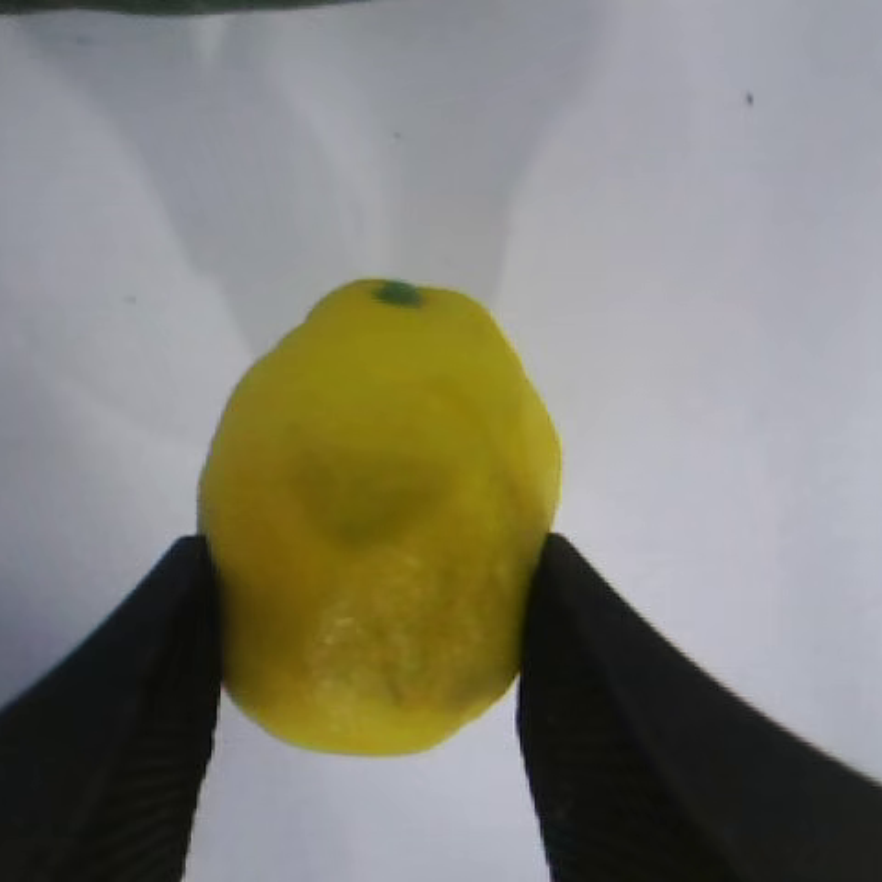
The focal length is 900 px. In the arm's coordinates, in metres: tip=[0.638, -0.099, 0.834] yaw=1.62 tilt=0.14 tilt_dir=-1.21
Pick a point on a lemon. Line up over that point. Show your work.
Lemon: at (375, 524)
Where the gripper would land: (366, 597)
Gap right in the picture ≈ 0.002 m
Gap up in the picture ≈ 0.020 m
Picture right, in the arm's axes = (cos(yaw), sin(yaw)) = (cos(1.62), sin(1.62)) = (-0.049, 0.999)
Picture up, in the arm's axes = (-sin(yaw), cos(yaw)) = (-0.999, -0.049)
Move = gap right · picture right + gap up · picture up = 0.002 · (-0.049, 0.999) + 0.020 · (-0.999, -0.049) = (-0.020, 0.001) m
Goal = tip + move = (0.638, -0.099) + (-0.020, 0.001) = (0.618, -0.098) m
Length of the move = √((-0.020)² + 0.001²) = 0.02002 m
Lined up before the move (within 0.02 m)? 0.02002 ≥ 0.02, so no
